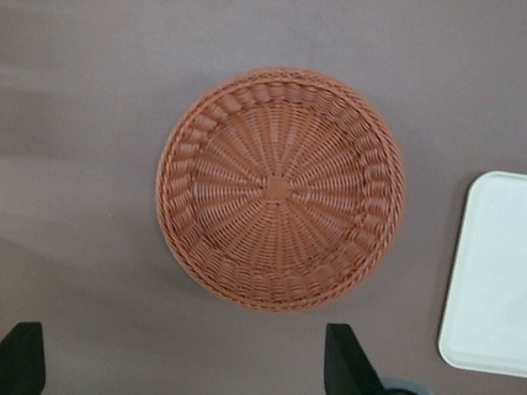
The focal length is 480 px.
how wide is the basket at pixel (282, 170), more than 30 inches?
No.
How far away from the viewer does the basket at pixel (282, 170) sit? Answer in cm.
Roughly 60.1 centimeters.
